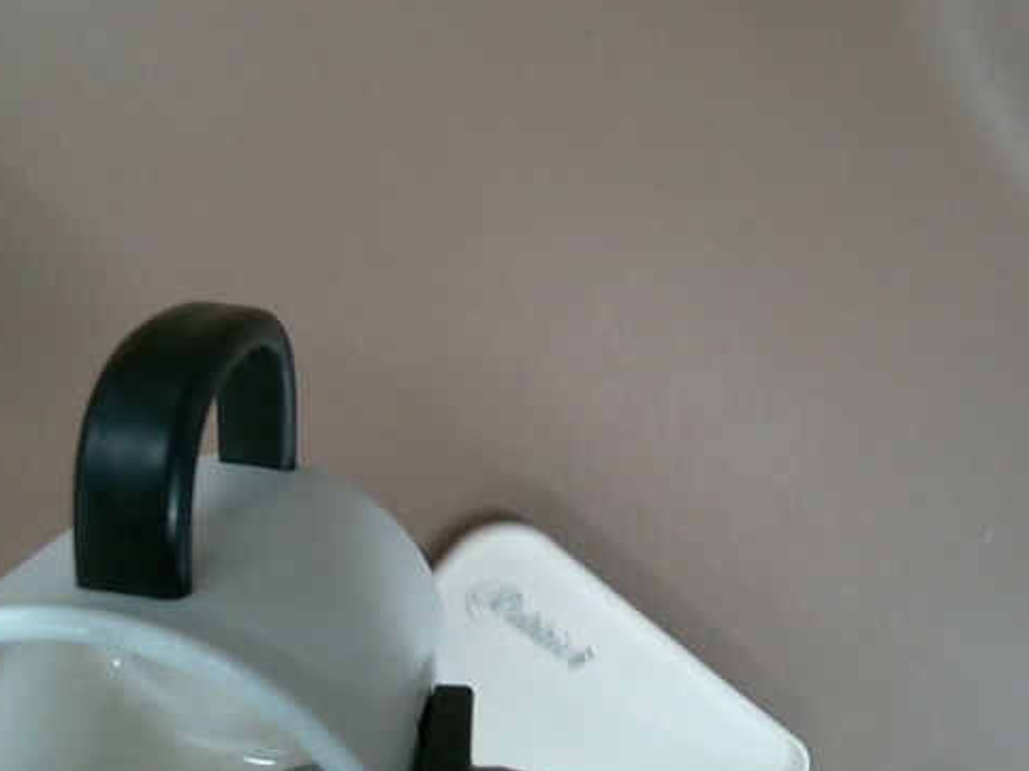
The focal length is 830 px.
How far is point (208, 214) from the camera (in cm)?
36.8
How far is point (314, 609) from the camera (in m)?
0.128
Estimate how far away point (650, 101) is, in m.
0.393
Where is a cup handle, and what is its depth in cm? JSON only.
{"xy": [201, 353], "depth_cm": 11.8}
